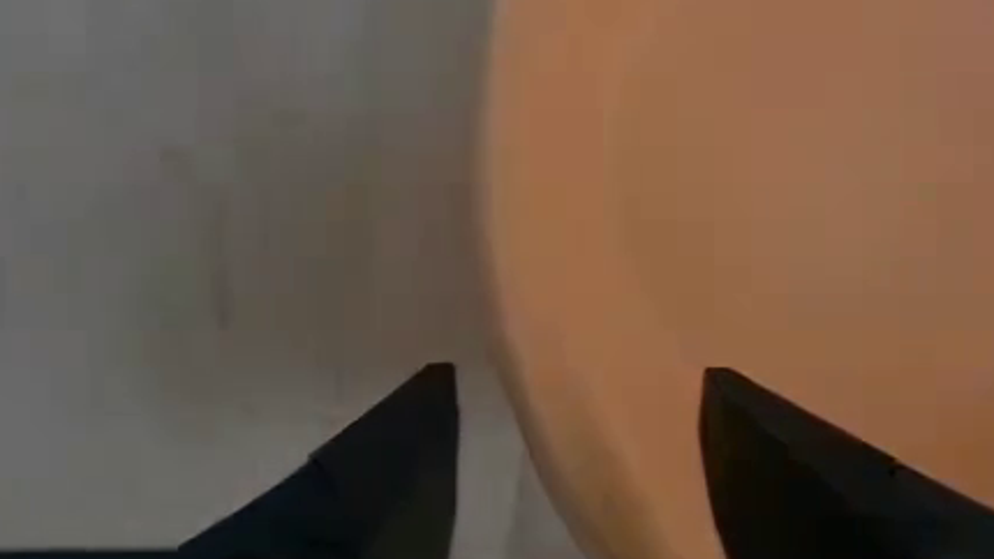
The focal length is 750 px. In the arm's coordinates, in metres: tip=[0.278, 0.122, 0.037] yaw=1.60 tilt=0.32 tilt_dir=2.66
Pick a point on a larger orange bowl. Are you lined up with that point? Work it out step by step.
Larger orange bowl: at (840, 197)
Spot straight below the gripper: (518, 347)
Gap right in the image ≈ 0.064 m
Gap up in the image ≈ 0.030 m
Image right, in the arm's axes = (cos(yaw), sin(yaw)) = (cos(1.60), sin(1.60)) = (-0.029, 1.000)
Image up, in the arm's axes = (-sin(yaw), cos(yaw)) = (-1.000, -0.029)
Move = gap right × image right + gap up × image up = 0.064 × (-0.029, 1.000) + 0.030 × (-1.000, -0.029) = (-0.032, 0.063) m
New position = tip + move = (0.278, 0.122) + (-0.032, 0.063) = (0.246, 0.185) m
Distance to move = √((-0.032)² + 0.063²) = 0.071 m
Lined up (within 0.02 m)? 0.071 ≥ 0.02, so no
